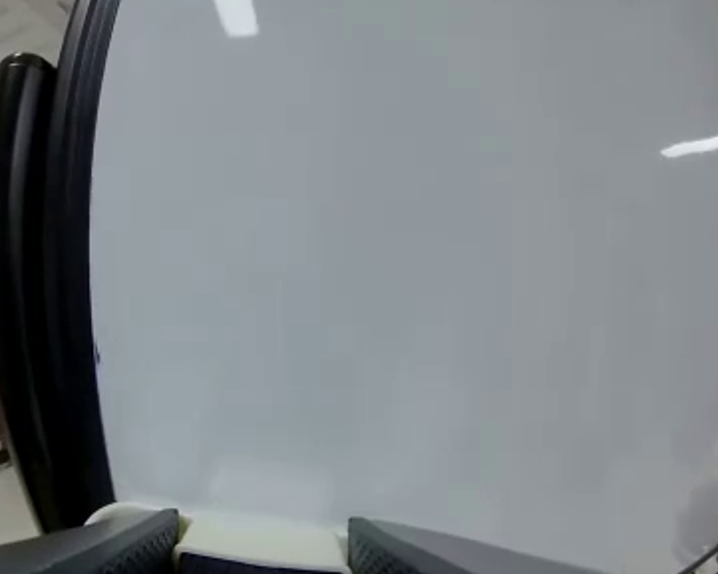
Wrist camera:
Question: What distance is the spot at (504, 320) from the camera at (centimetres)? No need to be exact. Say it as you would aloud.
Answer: ten centimetres

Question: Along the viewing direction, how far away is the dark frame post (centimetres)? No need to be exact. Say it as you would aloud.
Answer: six centimetres

